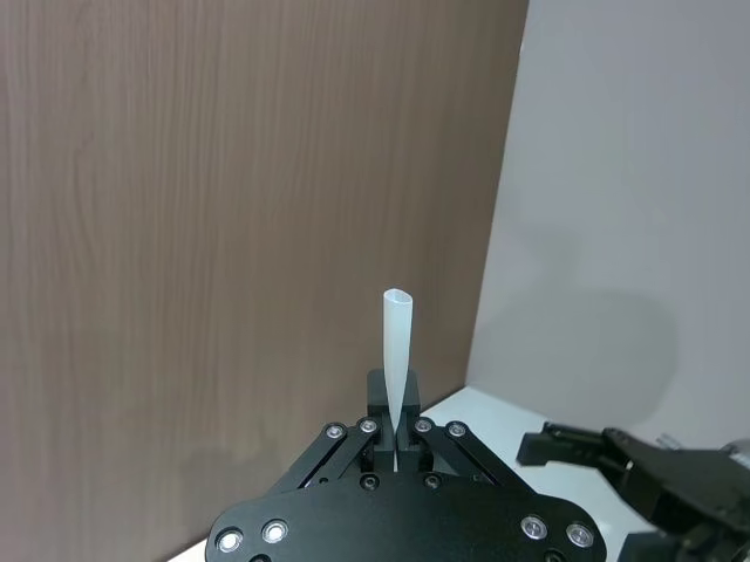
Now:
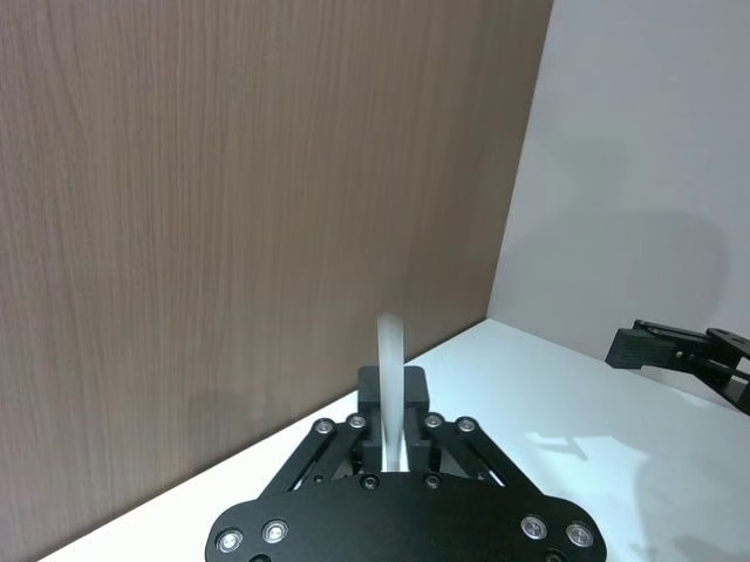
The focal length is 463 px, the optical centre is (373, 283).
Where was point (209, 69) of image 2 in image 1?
[207, 200]
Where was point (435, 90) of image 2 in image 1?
[407, 192]
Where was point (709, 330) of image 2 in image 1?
[605, 431]
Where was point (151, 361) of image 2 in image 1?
[147, 441]
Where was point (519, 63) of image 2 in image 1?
[487, 159]
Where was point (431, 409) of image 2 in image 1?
hidden
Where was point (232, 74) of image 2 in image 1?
[226, 201]
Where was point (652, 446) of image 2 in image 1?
[613, 517]
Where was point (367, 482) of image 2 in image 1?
on the gripper
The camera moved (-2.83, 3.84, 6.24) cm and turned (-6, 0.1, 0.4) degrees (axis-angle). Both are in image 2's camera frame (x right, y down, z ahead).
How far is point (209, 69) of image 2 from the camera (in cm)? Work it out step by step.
Same point in image 1: (207, 200)
Lens distortion: small
Corrected for the turn = (207, 200) rotated by (6, -0.1, -0.4) degrees = (201, 150)
Shift in y = 150 - 69 = 81 px
Pixels from centre = 150 - 283 = -133 px
Depth = (focal length · move down - pixels from centre · move ahead) / shift = (463 · 3.84 - (-133) · 6.24) / 81 = (1777.92 - (-829.92)) / 81 = 2607.84 / 81 = 32.2 cm
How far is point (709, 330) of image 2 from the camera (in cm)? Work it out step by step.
Same point in image 1: (605, 431)
Lens distortion: small
Corrected for the turn = (605, 431) rotated by (6, -0.1, -0.4) degrees = (599, 377)
Shift in x = 599 - 709 = -110 px
Pixels from centre = 599 - 373 = 226 px
Depth = (focal length · move right - pixels from centre · move ahead) / shift = (463 · (-2.83) - 226 · 6.24) / (-110) = (-1310.29 - 1410.24) / (-110) = -2720.53 / (-110) = 24.7 cm
